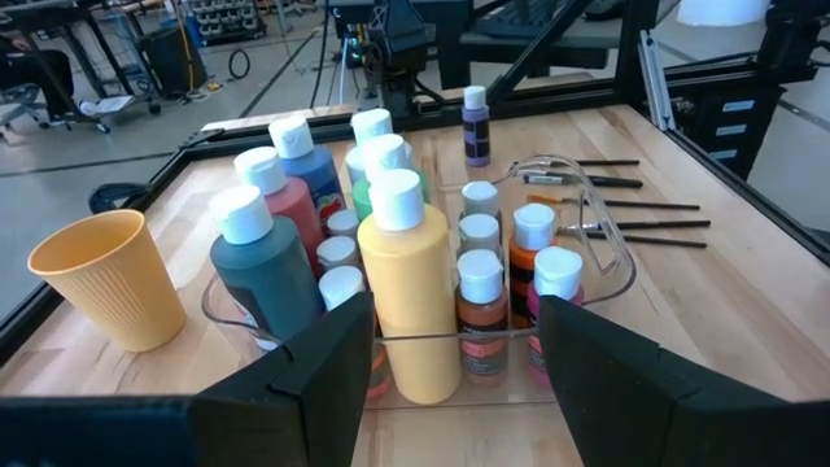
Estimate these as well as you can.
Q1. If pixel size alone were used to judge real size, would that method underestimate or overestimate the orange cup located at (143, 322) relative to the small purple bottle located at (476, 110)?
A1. overestimate

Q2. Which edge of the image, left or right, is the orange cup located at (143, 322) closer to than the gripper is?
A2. left

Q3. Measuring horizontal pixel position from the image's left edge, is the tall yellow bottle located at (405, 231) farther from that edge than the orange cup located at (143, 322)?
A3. yes

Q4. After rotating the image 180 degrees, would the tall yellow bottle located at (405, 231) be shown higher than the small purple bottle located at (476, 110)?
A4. yes

